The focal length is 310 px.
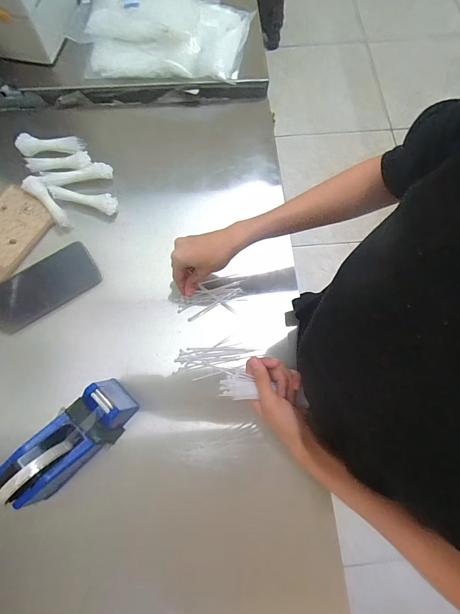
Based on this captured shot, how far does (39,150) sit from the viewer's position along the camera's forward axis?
0.57 m

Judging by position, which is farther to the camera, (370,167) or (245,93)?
(245,93)

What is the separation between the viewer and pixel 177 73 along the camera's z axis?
1.934 feet

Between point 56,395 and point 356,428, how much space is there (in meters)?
0.74

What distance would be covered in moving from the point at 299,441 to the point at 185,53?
674 millimetres

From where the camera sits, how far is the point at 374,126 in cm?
166.2

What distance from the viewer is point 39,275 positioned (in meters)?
0.50

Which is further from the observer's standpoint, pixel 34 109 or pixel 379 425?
pixel 34 109

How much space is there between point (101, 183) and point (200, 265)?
28.2 cm

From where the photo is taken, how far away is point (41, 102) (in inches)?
24.28

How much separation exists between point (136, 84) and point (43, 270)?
1.327 feet

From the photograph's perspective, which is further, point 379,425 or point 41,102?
point 41,102

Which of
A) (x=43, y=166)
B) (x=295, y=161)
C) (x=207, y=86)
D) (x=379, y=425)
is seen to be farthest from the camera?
(x=295, y=161)

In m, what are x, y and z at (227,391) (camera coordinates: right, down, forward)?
(-0.002, 0.092, 0.343)

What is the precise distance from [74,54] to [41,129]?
15.9cm

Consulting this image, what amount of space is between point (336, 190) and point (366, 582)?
1474mm

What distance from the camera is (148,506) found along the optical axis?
3.873 ft

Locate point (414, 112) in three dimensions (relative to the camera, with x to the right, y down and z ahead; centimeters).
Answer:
(129.1, -135.7, 219.0)

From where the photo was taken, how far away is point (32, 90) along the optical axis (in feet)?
1.97

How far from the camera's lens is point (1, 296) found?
0.50 meters

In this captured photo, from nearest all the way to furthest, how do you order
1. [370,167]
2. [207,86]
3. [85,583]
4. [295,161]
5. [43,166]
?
[370,167] < [43,166] < [207,86] < [85,583] < [295,161]

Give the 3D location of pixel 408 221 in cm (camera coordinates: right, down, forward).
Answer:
(16.9, -8.1, 29.6)

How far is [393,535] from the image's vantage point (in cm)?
29.2
